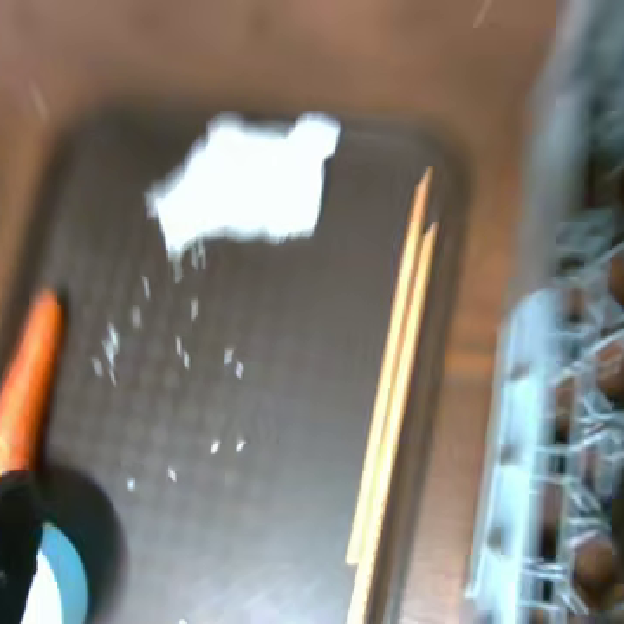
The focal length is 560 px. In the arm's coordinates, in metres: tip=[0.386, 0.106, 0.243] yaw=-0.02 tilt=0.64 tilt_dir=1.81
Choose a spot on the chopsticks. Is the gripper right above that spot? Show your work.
Chopsticks: at (396, 399)
Spot straight below the gripper: (408, 446)
Offset right in the picture ≈ -0.008 m
Offset up in the picture ≈ 0.028 m
Picture right, in the arm's axes = (cos(yaw), sin(yaw)) = (cos(-0.02), sin(-0.02)) = (1.000, -0.020)
Picture up, in the arm's axes = (-sin(yaw), cos(yaw)) = (0.020, 1.000)
Move = offset right × picture right + offset up × picture up = -0.008 × (1.000, -0.020) + 0.028 × (0.020, 1.000) = (-0.007, 0.028) m
New position = tip + move = (0.386, 0.106) + (-0.007, 0.028) = (0.379, 0.134) m
Length of the move = √((-0.007)² + 0.028²) = 0.029 m
Lined up (within 0.02 m)? 0.029 ≥ 0.02, so no
